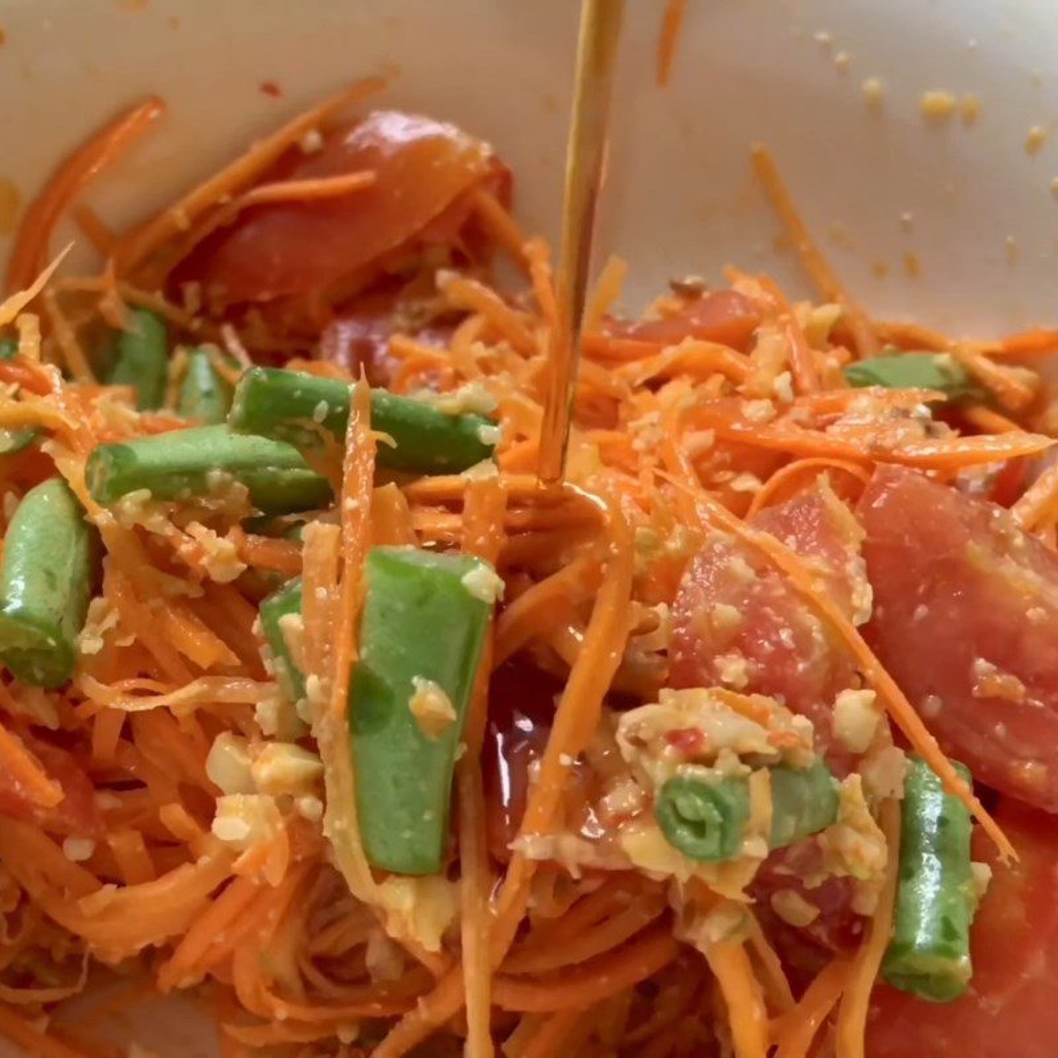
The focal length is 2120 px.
<question>Estimate the green bean piece at (386, 683)'s real width, not how big it looks in the image.
a. 2.1 cm
b. 1.0 cm</question>
<answer>b</answer>
<question>Let me know the length of the green bean piece at (386, 683).
a. 1.7 cm
b. 2.9 cm</question>
<answer>b</answer>
<question>Measure the shredded carrot at (233, 176) to the green bean piece at (386, 683), straight line.
a. 5.7 cm
b. 8.6 cm</question>
<answer>b</answer>
<question>Who's farther from the camera here, the green bean piece at (386, 683) or the shredded carrot at (233, 176)?
a. the green bean piece
b. the shredded carrot</question>
<answer>b</answer>
